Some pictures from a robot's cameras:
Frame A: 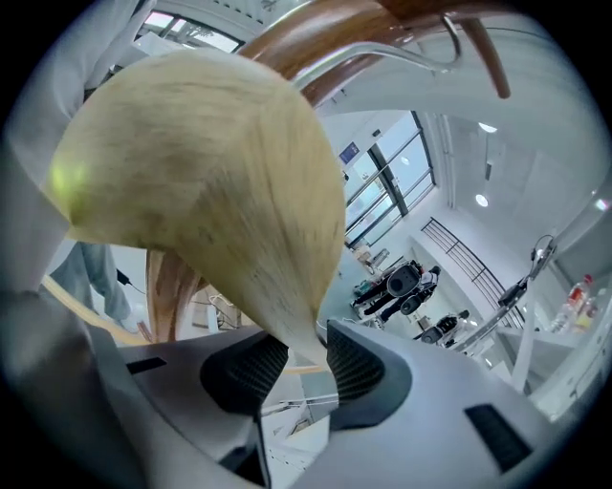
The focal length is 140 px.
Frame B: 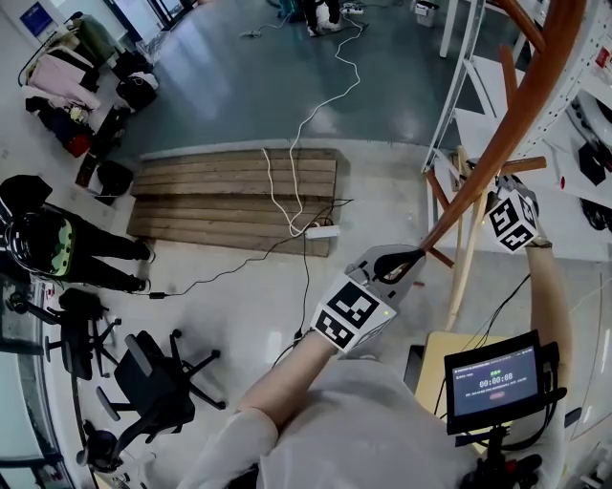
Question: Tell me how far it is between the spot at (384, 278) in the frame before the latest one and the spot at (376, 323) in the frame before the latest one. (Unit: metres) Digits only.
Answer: 1.14

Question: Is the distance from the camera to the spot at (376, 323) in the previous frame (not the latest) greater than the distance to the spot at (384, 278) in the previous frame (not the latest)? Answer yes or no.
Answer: Yes

